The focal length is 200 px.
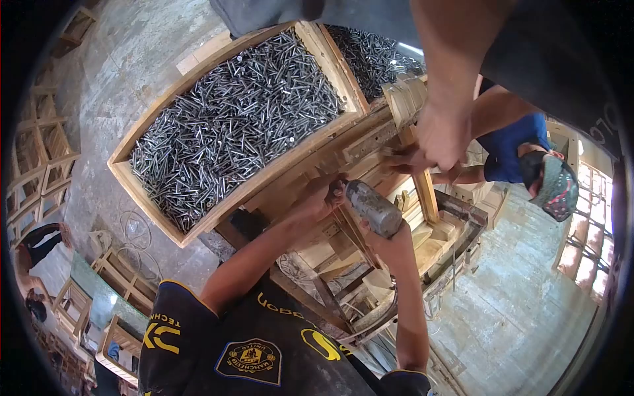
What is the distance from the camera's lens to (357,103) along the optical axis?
275 mm

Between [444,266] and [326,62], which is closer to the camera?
[326,62]

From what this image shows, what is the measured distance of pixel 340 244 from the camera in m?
0.924

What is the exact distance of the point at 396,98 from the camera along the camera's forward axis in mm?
269

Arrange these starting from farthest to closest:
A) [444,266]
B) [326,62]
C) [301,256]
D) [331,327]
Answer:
1. [301,256]
2. [444,266]
3. [331,327]
4. [326,62]

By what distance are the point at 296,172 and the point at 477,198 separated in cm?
254.8

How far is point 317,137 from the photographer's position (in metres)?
0.281

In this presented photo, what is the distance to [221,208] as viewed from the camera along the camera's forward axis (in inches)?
10.80

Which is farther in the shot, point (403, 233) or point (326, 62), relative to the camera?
point (403, 233)

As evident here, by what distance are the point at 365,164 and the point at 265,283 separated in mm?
382

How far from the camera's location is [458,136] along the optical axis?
0.188 meters

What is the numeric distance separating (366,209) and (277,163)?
0.153m

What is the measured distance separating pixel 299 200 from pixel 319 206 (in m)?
0.039

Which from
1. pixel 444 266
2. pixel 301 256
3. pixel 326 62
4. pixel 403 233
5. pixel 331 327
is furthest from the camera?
pixel 301 256

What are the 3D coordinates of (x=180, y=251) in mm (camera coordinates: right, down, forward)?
(-1058, 340, 1293)

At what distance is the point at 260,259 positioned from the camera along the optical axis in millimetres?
323

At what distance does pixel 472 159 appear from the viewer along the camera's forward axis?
2194 mm

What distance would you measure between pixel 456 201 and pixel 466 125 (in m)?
0.959

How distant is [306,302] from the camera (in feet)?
2.053

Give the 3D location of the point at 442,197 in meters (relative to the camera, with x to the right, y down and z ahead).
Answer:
(0.731, -0.058, 1.025)

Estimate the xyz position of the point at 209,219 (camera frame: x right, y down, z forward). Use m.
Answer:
(-0.160, 0.018, 0.271)

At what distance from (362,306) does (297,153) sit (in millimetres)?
2352

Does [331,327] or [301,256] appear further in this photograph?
[301,256]
